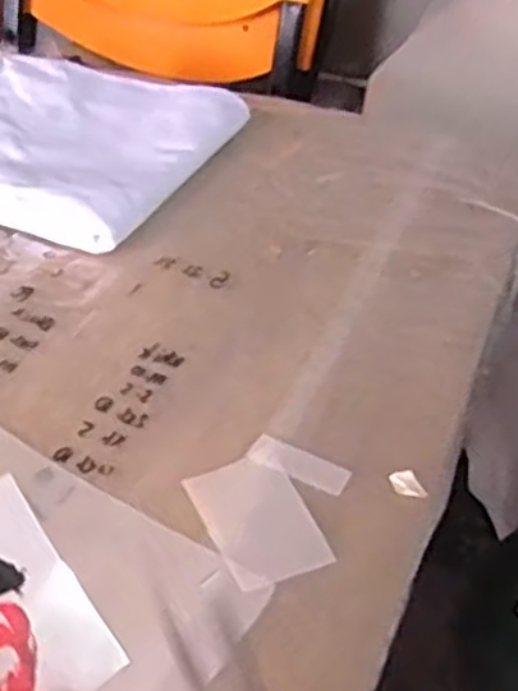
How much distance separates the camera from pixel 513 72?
84.4 centimetres

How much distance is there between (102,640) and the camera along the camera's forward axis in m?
0.190

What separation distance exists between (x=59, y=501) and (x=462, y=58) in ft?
2.092

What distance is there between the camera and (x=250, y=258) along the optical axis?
1.860 feet

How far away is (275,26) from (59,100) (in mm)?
547

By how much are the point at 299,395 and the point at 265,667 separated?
0.162 metres

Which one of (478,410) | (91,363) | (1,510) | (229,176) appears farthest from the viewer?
(478,410)

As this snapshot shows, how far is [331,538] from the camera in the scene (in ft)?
1.305

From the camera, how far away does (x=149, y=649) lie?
0.350 meters

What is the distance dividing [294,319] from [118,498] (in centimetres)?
16.8

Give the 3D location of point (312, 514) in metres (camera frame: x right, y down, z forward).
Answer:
(0.025, 0.079, 0.408)

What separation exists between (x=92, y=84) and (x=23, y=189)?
0.195 meters

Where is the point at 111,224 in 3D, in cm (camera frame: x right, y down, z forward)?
(-9.4, -7.8, 55.1)

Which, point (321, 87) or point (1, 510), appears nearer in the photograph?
point (1, 510)

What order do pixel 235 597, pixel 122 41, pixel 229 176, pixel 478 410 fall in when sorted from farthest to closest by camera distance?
1. pixel 122 41
2. pixel 478 410
3. pixel 229 176
4. pixel 235 597

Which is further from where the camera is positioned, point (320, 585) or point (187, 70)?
point (187, 70)

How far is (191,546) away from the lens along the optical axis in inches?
15.45

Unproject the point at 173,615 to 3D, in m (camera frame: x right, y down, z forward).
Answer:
(-0.036, 0.113, 0.363)

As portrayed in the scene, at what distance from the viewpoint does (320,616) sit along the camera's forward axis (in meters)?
0.366

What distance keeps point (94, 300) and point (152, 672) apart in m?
0.252

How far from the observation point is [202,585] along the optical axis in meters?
0.375

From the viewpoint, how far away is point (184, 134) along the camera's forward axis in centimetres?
64.5

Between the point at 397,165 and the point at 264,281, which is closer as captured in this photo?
the point at 264,281
